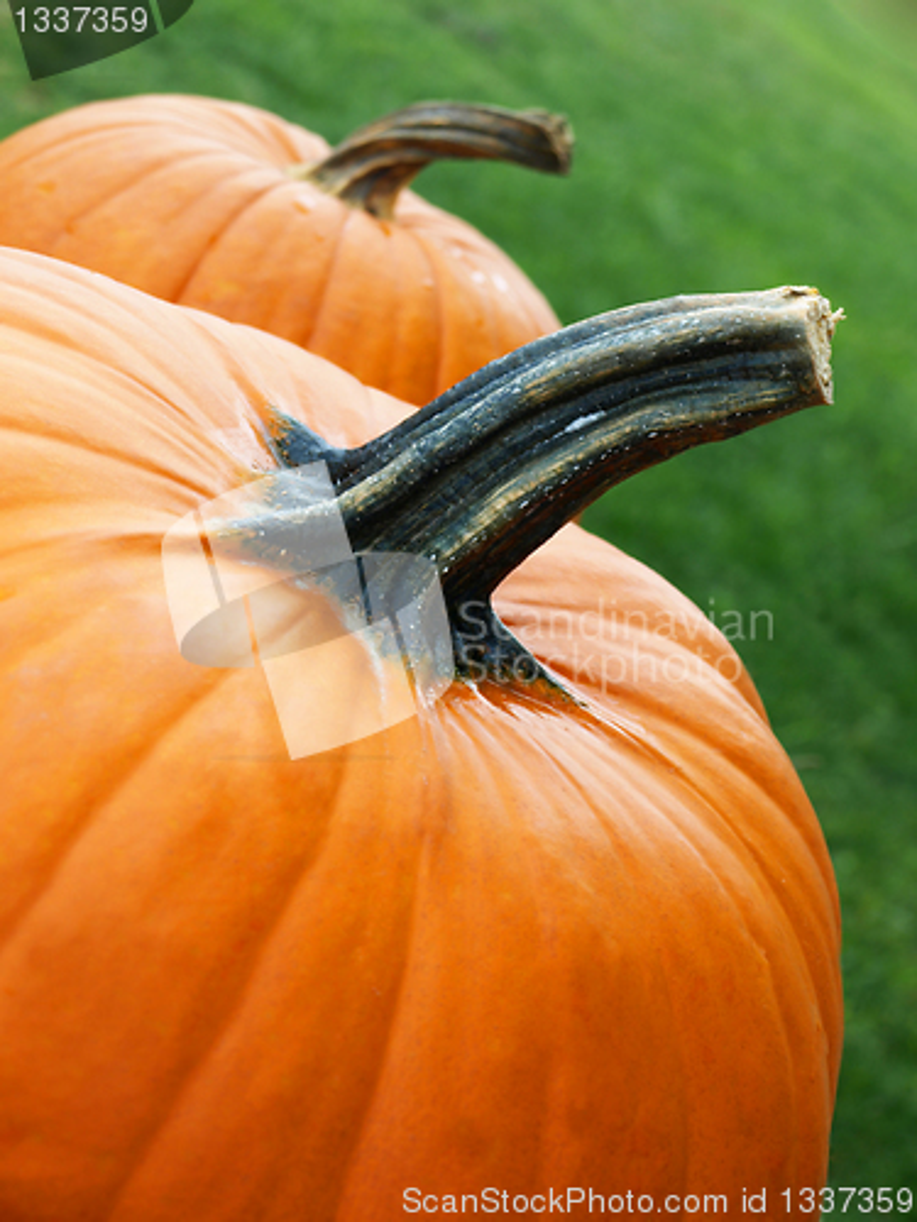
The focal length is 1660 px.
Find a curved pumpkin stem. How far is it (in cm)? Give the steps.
Position in the image: (563, 436)
Edges: (275, 553), (827, 309)
Size in pixels = sqrt((827 - 275)^2 + (553 - 309)^2) = 604 px
Real size: about 16.0 cm
Depth = focal length * real size / size in pixels = 1660 * 16.0 / 604 = 44.0 cm
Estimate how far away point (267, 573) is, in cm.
42.4
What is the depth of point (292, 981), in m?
0.38
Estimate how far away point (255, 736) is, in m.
0.39
